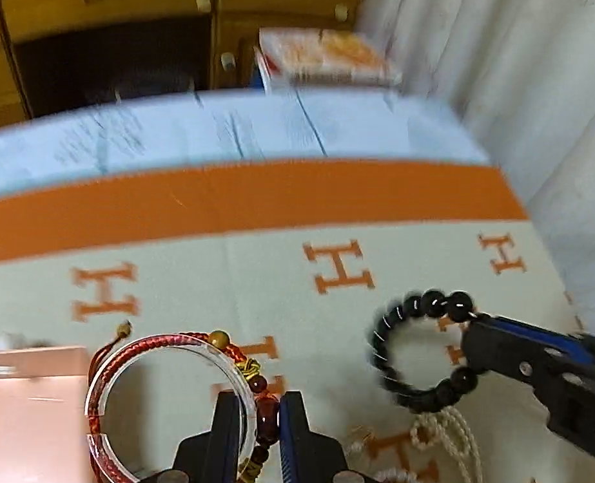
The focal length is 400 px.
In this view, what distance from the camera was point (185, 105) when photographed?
0.397 m

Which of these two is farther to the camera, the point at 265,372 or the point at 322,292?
the point at 322,292

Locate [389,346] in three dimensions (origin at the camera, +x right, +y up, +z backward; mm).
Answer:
(67, -73, -273)

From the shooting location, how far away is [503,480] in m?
0.226

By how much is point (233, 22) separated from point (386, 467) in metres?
0.928

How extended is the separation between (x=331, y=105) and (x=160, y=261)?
0.273m

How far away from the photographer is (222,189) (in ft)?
1.085

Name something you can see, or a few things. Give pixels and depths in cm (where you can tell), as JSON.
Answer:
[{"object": "blanket", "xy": [189, 268], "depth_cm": 28.1}, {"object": "clear bangle", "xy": [106, 383]}, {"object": "black bead bracelet", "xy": [415, 351]}, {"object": "white pearl strand", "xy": [447, 435]}]

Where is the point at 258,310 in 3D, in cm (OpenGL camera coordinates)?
(-2.7, -4.8, -27.1)

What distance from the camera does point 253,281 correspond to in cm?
28.4

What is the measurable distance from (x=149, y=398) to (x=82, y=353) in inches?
2.22

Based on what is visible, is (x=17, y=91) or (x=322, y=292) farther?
(x=17, y=91)

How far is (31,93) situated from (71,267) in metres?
0.874

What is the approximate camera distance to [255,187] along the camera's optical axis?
1.112 feet

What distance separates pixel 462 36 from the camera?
0.603 m

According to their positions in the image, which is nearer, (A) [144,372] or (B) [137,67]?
(A) [144,372]

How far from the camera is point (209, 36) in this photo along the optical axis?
862 mm

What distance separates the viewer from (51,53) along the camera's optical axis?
29.92 inches
